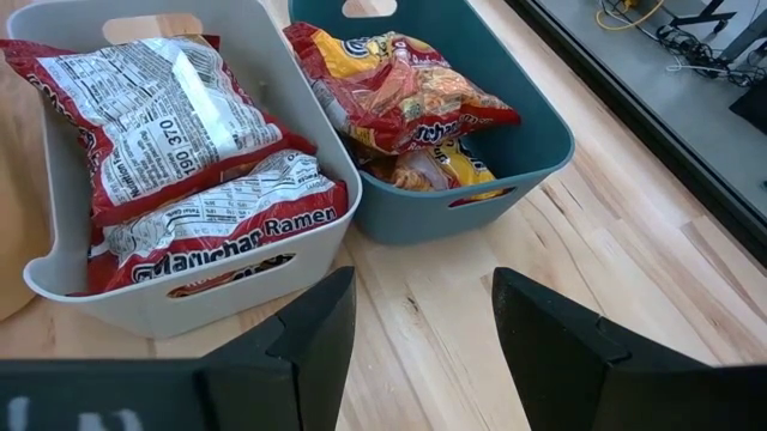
(1) Estimate the sideways and vertical offset of the white bin seen at column 62, row 24 from the gripper's line of sight. A rough figure will do. Say it as you would aloud.
Solution: Twenty-one centimetres left / eight centimetres up
(2) Could you estimate how far the packet seen at column 169, row 120 is from the fingertips of the gripper? A rough figure will do. Say it as you would aloud.
Solution: Seventeen centimetres
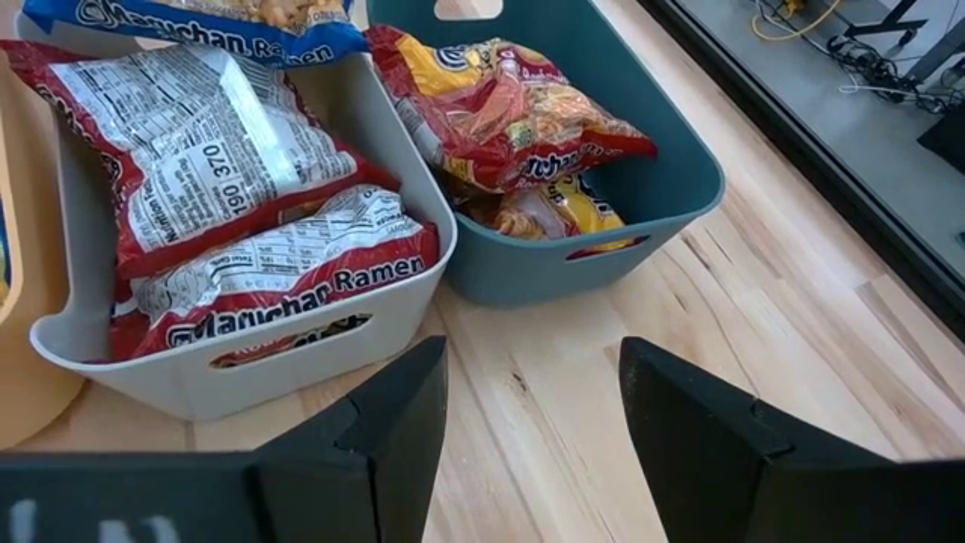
(3) Estimate the sideways and vertical offset of the white bin seen at column 172, row 379 from the gripper's line of sight. A rough figure will do. Say it as you would aloud.
Solution: Twelve centimetres left / four centimetres down
(4) Could you estimate how far the far-corner packet seen at column 287, row 32 is from the fingertips of the gripper? A rough figure will do. Say it as you would aloud.
Solution: Twenty-one centimetres
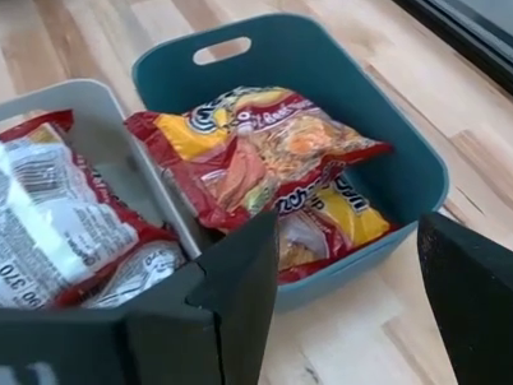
(5) Could you estimate how far the packet seen at column 255, row 148 is from the fingertips of the gripper? A rough figure will do. Say it as you would aloud.
Solution: Thirteen centimetres
